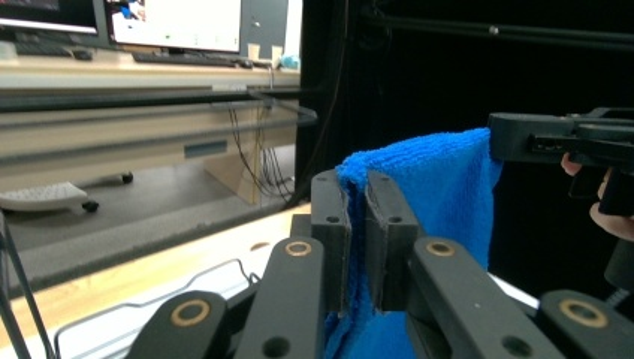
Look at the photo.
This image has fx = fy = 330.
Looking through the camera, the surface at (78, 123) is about 46 inches away.
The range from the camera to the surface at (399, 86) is 56 inches.
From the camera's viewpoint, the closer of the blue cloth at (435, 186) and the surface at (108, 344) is the blue cloth at (435, 186).
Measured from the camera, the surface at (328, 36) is 55 inches away.
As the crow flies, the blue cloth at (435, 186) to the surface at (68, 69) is 53 inches.
